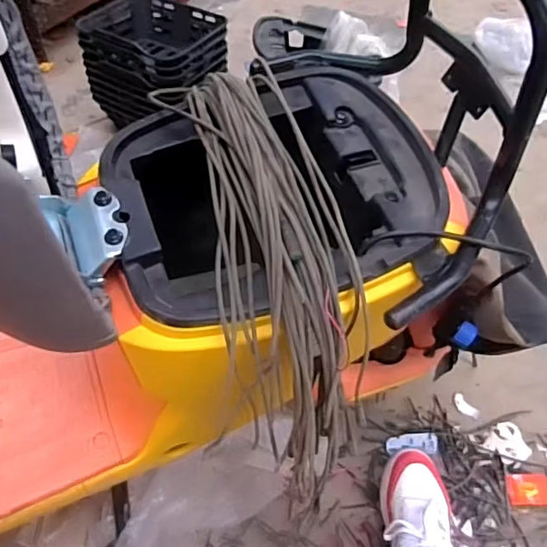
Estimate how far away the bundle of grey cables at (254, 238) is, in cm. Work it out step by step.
Edges: (199, 83), (317, 510)
True size: about 39.0 cm
Size in pixels = sqrt((317 - 199)^2 + (510 - 83)^2) = 443 px
Focal length: about 520 px
Depth = focal length * true size / size in pixels = 520 * 39.0 / 443 = 45.8 cm
